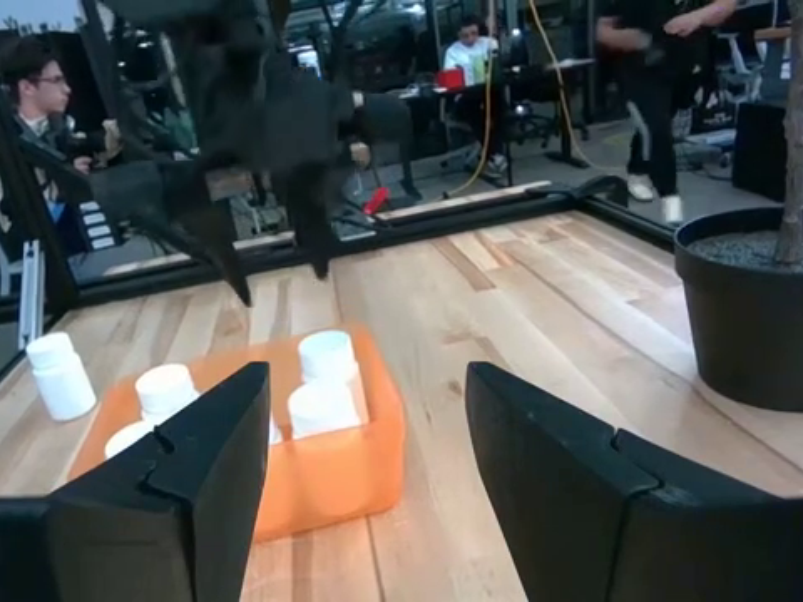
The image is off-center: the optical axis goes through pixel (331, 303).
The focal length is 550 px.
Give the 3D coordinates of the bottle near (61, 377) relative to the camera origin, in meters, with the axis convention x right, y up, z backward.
(-0.230, -0.065, -0.466)
